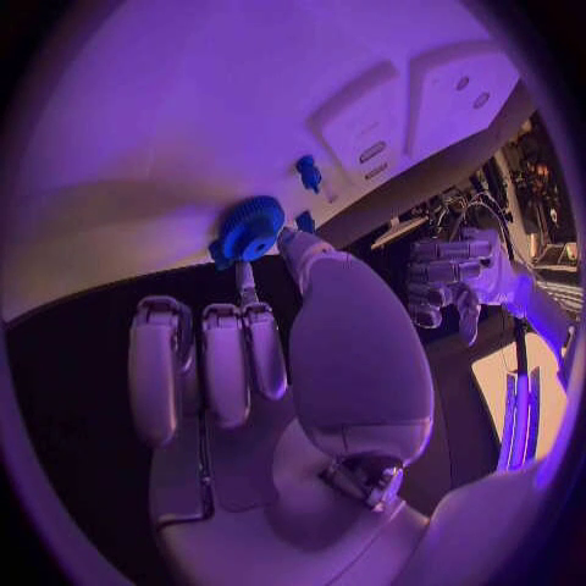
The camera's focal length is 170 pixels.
depth excess of pixel column 200, row 209 over pixel column 202, row 161 (cm):
3.2
depth excess of pixel column 380, row 181 over pixel column 310, row 181 (cm):
7.0
depth excess of pixel column 397, row 226 over pixel column 210, row 177 (cm):
110.2
pixel column 421, row 217 distance from viewpoint (cm):
104.6
Distance (pixel column 210, row 177, pixel column 421, row 217) (cm):
156.7
